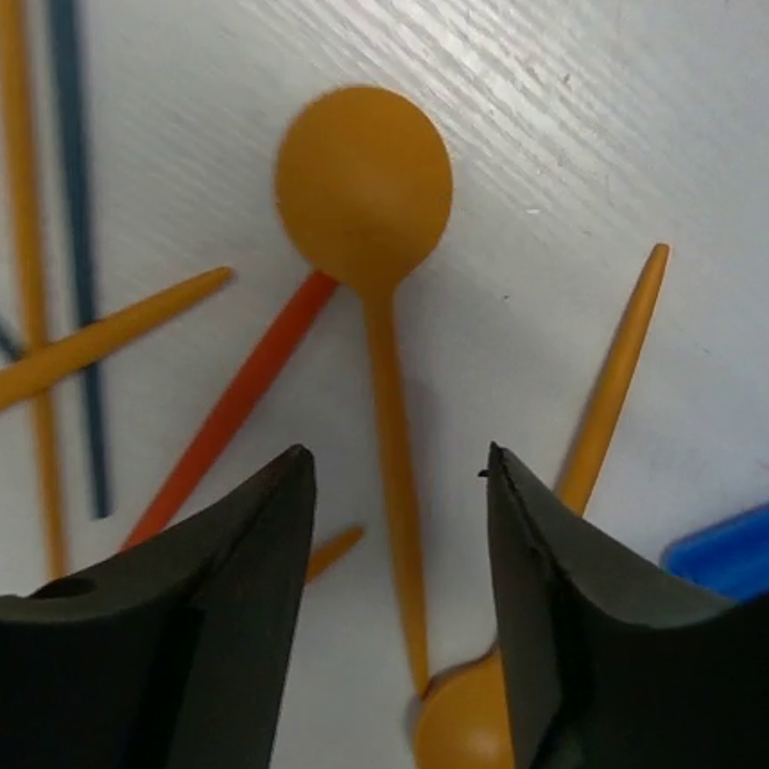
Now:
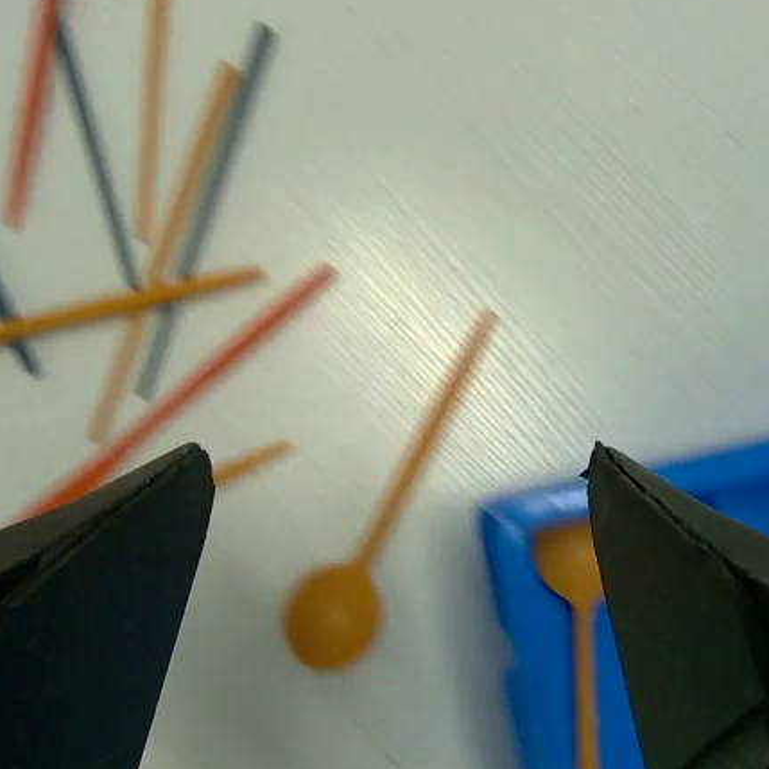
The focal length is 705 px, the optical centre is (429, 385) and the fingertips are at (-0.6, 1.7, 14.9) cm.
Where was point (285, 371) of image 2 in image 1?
[319, 424]
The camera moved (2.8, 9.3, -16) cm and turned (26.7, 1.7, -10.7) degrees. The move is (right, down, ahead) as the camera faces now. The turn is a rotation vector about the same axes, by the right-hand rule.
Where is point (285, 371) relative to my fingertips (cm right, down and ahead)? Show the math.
Match in image 1: (319, 424)
Lens distortion: small
Without the rotation = (319, 424) rotated by (-26.7, -1.7, 10.7) degrees = (240, 760)
Parallax in y = 760 - 371 = 389 px
Pixels from centre = 760 - 385 = 375 px
Depth = (focal length * move down - pixels from centre * move ahead) / parallax = (705 * 9.3 - 375 * (-16)) / 389 = (6556.5 - (-6000)) / 389 = 12556.5 / 389 = 32.3 cm
Right of the camera = (x - centre x) * depth / focal length = (285 - 429) * 32.3 / 705 = -6.6 cm
Down from the camera = (y - centre y) * depth / focal length = (371 - 385) * 32.3 / 705 = -0.6 cm
From the fingertips = (right, down, depth) - fingertips = (-6.6, -0.6, 32.3) - (-0.6, 1.7, 14.9) = (-6.0, -2.3, 17.4) cm
Between the fingers? no
